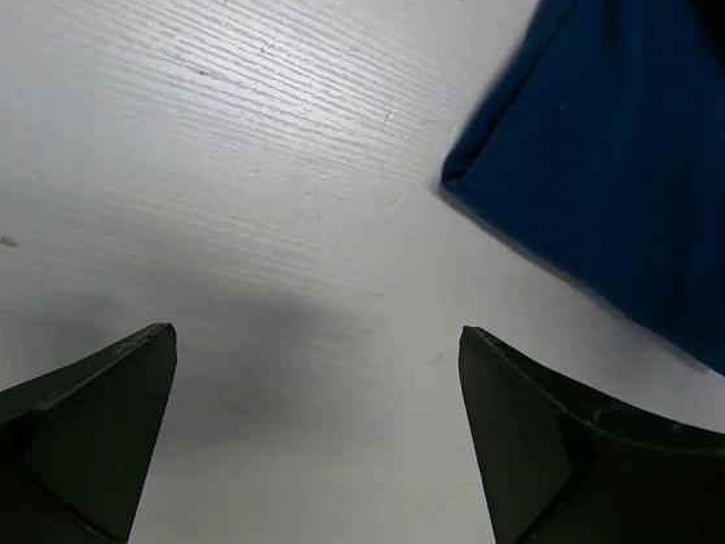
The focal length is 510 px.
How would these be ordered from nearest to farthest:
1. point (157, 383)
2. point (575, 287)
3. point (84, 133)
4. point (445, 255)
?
point (157, 383)
point (84, 133)
point (445, 255)
point (575, 287)

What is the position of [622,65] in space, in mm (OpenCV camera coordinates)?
(124, -99, 249)

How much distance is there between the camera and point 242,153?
0.21 meters

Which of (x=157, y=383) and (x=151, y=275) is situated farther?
(x=151, y=275)

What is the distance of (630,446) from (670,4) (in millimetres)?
264

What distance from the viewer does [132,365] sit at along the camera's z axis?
0.12 meters

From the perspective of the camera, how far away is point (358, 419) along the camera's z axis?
0.840 feet

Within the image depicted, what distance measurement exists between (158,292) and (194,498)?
10.4cm

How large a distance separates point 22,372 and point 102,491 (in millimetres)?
134

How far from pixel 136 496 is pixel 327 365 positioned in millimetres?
131

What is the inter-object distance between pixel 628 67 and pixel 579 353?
0.15 metres

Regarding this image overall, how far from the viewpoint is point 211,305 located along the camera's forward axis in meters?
0.22

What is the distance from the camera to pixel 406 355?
256 mm

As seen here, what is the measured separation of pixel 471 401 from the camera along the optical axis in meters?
0.14

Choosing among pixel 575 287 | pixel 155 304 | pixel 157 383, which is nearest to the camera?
pixel 157 383

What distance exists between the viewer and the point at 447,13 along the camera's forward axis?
0.736 feet

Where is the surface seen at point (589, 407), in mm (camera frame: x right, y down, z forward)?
(38, 23, 87)

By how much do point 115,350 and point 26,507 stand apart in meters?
0.04

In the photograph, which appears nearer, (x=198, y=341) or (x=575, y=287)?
(x=198, y=341)

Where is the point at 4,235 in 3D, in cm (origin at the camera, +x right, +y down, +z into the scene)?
(-14.1, -1.4, 19.0)

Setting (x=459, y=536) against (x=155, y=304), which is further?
(x=459, y=536)

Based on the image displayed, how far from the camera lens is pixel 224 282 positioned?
0.724 feet

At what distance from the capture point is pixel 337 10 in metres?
0.21
